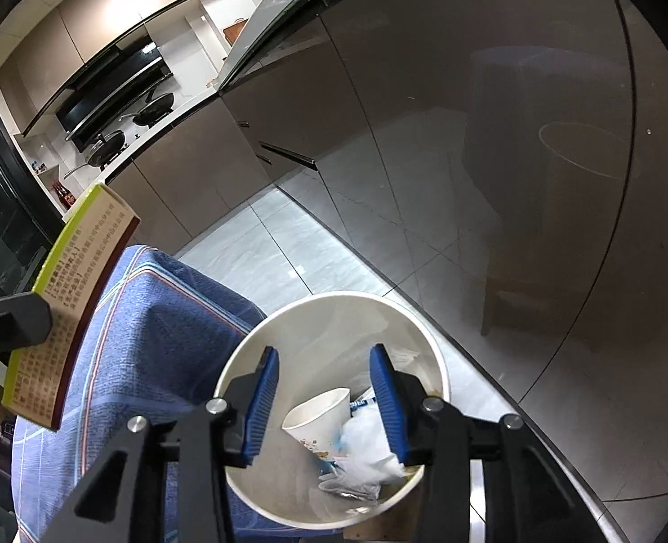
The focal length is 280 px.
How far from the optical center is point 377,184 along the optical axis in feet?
1.553

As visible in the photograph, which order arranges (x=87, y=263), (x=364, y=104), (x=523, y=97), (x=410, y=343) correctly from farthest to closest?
1. (x=364, y=104)
2. (x=410, y=343)
3. (x=523, y=97)
4. (x=87, y=263)

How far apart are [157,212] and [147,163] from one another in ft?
1.060

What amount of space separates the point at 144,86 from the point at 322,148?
1800 mm

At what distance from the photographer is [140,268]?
25.1 cm

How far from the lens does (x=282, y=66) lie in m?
0.437

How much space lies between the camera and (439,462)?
51 mm

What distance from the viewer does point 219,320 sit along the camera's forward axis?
0.277 metres

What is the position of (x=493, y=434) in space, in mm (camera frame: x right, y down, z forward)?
(48, 47, 61)

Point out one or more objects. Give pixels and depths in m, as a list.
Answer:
- white bin (432, 343): 0.178 m
- blue-clothed table (157, 325): 0.195 m
- paper cup (317, 418): 0.284 m

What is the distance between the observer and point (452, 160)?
26.5 cm

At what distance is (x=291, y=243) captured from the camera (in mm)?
1211

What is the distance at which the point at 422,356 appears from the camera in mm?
211

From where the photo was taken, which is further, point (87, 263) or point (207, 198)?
point (207, 198)

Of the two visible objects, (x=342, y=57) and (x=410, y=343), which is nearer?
(x=410, y=343)

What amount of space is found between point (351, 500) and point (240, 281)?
3.491 ft

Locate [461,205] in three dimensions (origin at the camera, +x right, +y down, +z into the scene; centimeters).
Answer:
(15.4, -8.0, 30.2)

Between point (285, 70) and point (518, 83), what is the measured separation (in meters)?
0.467
